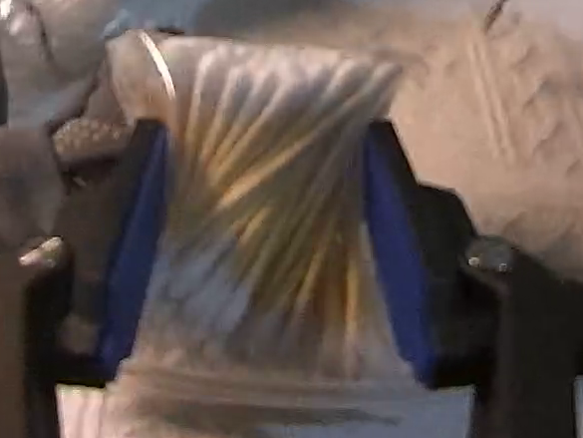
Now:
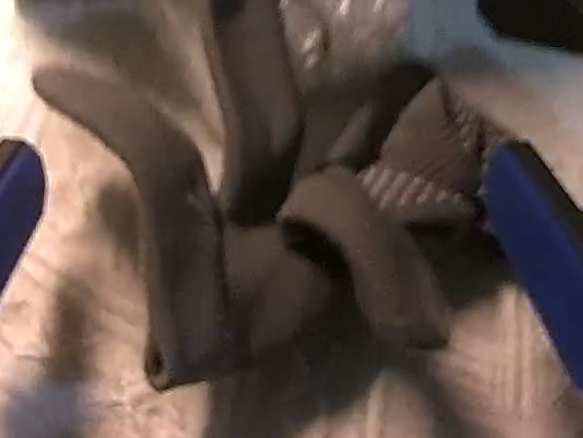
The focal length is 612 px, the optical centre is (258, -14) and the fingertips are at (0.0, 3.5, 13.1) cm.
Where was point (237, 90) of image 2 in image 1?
out of view
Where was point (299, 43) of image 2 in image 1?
[9, 26]
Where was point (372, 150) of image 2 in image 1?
[82, 105]
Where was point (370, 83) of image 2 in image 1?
[98, 50]
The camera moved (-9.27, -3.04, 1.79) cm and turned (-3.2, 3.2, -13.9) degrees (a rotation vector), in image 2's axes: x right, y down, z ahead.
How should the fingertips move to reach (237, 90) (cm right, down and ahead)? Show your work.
Same point in image 1: out of view, so can't triangulate
Depth by eye ≈ 12.7 cm
Right of the camera = (x - centre x) × depth / focal length = (237 - 258) × 12.7 / 612 = -0.4 cm
Down from the camera = (y - centre y) × depth / focal length = (90 - (-14)) × 12.7 / 612 = 2.2 cm
Offset = (right, down, depth) - fingertips = (-0.4, 2.2, 12.7) - (0.0, 3.5, 13.1) = (-0.4, -1.3, -0.4) cm
Would closing now pinch that exact spot? maybe
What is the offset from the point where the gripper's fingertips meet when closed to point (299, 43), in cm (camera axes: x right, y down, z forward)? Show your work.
Same point in image 1: (9, 26)
Lens distortion: large, but it mostly cancels out here
With the camera's turn undone = (9, 26) rotated by (3.2, -3.2, 13.9) degrees = (-30, -74)
Parallax in x = -30 - 299 = -329 px
Pixels from centre = -30 - 258 = -288 px
Depth = (focal length × move right - pixels from centre × move ahead) / parallax = (612 × (-9.27) - (-288) × 1.79) / (-329) = (-5673.24 - (-515.52)) / (-329) = -5157.72 / (-329) = 15.7 cm
Right of the camera = (x - centre x) × depth / focal length = (299 - 258) × 15.7 / 612 = 1.1 cm
Down from the camera = (y - centre y) × depth / focal length = (43 - (-14)) × 15.7 / 612 = 1.5 cm
Offset = (right, down, depth) - fingertips = (1.1, 1.5, 15.7) - (0.0, 3.5, 13.1) = (1.1, -2.0, 2.6) cm
Would closing now pinch that exact spot? no
